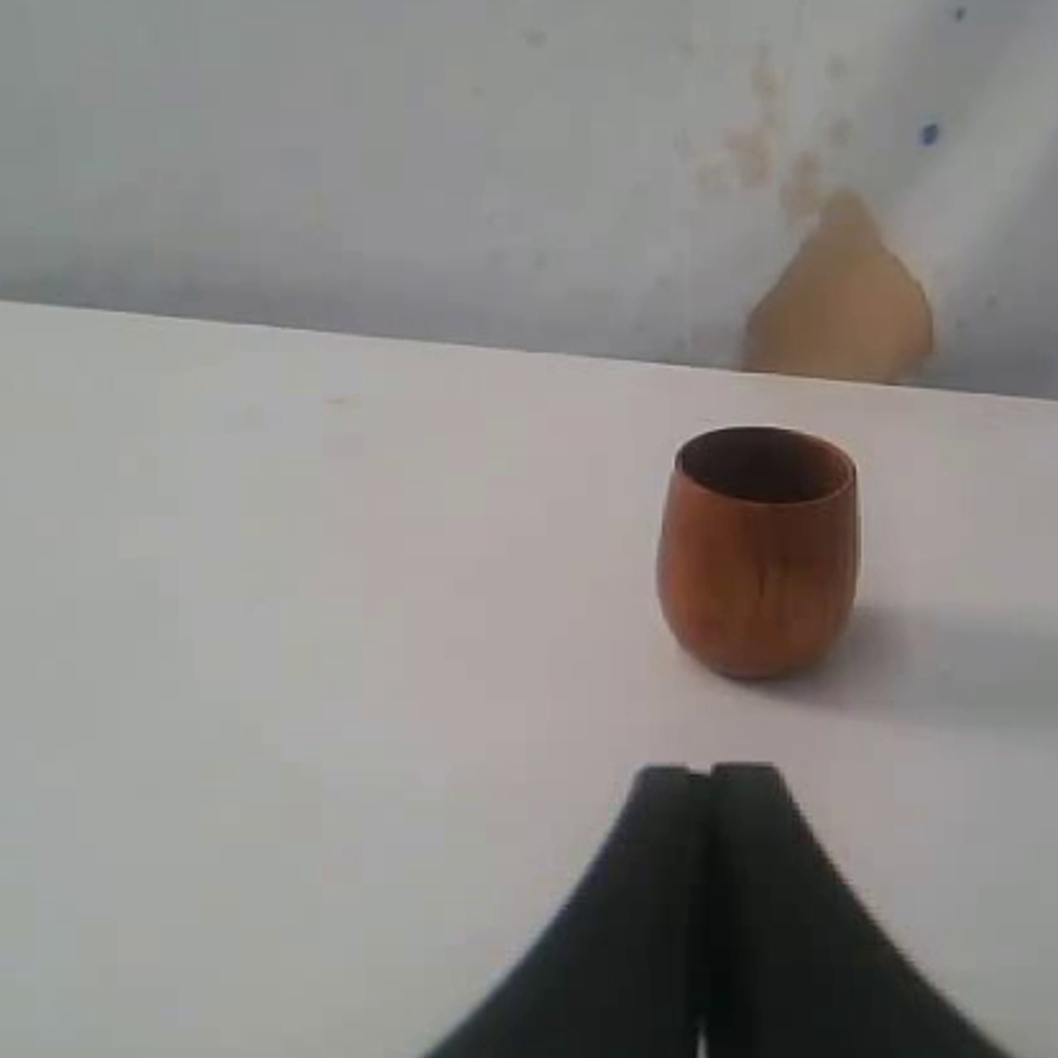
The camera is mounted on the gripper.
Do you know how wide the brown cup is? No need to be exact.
Roughly 0.07 metres.
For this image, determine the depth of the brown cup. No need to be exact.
Roughly 0.42 metres.
